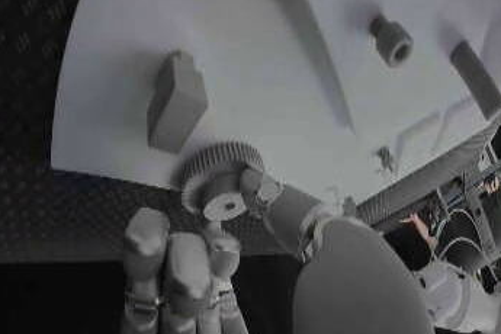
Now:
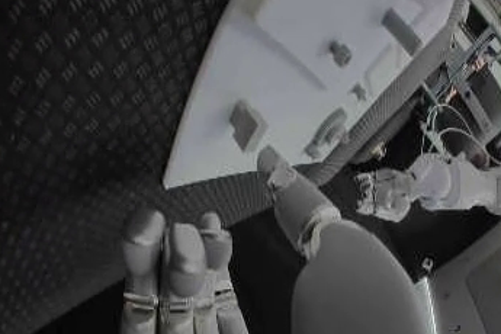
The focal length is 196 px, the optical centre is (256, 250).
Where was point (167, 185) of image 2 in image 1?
[57, 169]
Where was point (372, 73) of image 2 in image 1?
[407, 141]
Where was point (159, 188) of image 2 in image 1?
[50, 169]
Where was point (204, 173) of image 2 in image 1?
[121, 174]
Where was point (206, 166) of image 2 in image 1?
[123, 164]
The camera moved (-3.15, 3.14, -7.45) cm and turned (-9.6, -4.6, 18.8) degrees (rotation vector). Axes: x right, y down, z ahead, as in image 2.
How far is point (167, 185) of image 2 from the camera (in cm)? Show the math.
Same point in image 1: (57, 169)
Lens distortion: too large to triangulate
Depth ≈ 14.3 cm
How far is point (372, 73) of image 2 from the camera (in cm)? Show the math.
Same point in image 1: (407, 141)
Lens distortion: too large to triangulate
Depth ≈ 19.1 cm
